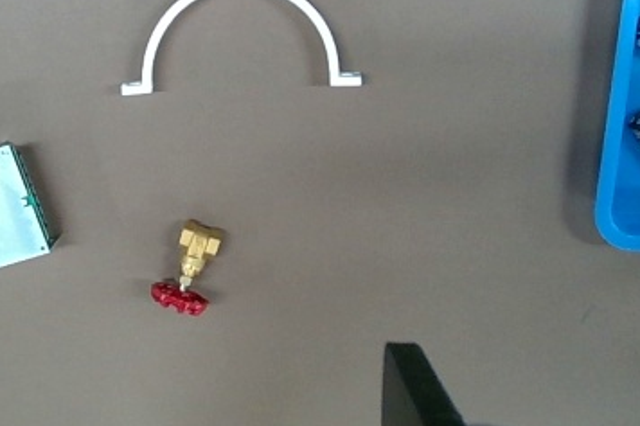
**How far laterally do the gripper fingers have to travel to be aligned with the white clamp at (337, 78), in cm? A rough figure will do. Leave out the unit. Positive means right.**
10

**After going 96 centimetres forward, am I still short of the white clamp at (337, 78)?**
Nope.

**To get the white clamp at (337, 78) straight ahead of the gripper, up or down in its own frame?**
up

